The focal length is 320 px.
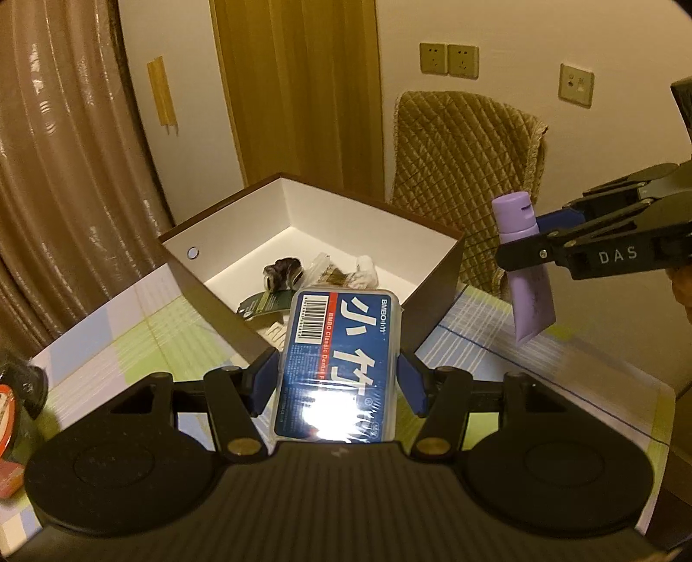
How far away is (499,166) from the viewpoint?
68.1cm

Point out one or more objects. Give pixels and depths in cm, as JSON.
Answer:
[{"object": "purple tube", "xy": [533, 303], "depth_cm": 19.7}, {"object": "blue label", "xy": [341, 363], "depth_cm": 13.9}, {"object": "open brown box", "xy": [242, 225], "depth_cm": 51.8}]

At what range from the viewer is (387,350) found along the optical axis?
0.141 m

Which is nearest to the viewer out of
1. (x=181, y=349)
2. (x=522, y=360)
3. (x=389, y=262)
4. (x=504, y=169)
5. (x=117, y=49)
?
(x=522, y=360)

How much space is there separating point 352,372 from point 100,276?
1518 millimetres

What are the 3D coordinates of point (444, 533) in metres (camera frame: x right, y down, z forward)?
(0.017, 0.041, 0.037)

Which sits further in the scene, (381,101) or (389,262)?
(381,101)

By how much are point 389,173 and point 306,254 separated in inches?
24.15

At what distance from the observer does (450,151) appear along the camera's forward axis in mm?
760

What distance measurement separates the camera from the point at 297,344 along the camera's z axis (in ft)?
0.481

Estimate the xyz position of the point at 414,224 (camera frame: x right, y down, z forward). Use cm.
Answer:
(9.5, -6.5, 40.0)

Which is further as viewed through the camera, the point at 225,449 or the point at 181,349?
the point at 181,349

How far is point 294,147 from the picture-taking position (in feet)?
2.374

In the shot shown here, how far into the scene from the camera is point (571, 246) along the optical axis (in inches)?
5.03

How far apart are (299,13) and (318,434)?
787 mm

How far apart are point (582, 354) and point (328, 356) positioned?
14.96 inches

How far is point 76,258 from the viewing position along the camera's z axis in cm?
106.2

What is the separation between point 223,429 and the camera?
6.6 centimetres
